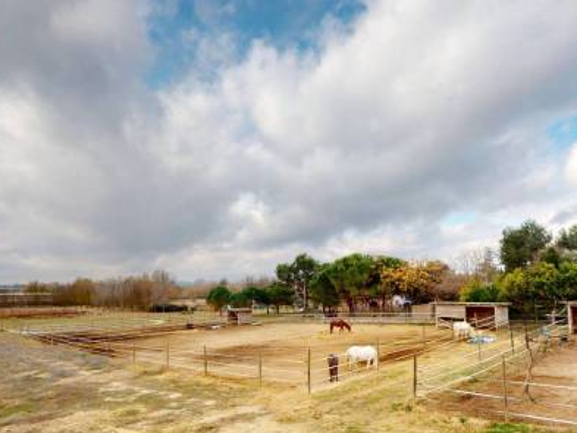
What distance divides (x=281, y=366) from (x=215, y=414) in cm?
733

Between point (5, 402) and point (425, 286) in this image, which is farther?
point (425, 286)

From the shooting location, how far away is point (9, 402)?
51.2ft

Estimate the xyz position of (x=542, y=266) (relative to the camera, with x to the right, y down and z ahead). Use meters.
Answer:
(19.48, 3.89, 29.78)

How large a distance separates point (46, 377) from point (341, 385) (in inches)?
515

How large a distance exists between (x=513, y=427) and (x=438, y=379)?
5222 mm

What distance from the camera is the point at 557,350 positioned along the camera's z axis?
17698 millimetres

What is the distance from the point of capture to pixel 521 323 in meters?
28.5

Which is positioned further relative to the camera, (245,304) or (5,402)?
(245,304)

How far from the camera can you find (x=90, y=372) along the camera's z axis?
20.4m

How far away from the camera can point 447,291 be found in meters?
45.4

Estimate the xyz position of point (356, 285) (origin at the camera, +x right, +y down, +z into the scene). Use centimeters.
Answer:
(740, 742, 4455)

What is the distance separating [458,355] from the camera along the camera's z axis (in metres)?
17.8

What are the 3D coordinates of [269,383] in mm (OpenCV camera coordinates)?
(-550, 5851, 15070)

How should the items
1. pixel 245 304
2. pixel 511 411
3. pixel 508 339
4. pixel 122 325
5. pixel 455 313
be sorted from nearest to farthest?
pixel 511 411
pixel 508 339
pixel 455 313
pixel 122 325
pixel 245 304

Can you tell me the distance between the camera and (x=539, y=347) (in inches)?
708

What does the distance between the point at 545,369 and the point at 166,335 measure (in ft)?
97.9

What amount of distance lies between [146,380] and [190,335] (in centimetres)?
1928

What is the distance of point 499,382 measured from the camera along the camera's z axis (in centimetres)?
1235

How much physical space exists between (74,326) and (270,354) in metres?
33.2

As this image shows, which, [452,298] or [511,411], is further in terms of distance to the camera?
[452,298]

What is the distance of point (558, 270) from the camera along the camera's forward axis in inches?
1111

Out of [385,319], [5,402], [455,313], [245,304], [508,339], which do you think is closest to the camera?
[5,402]
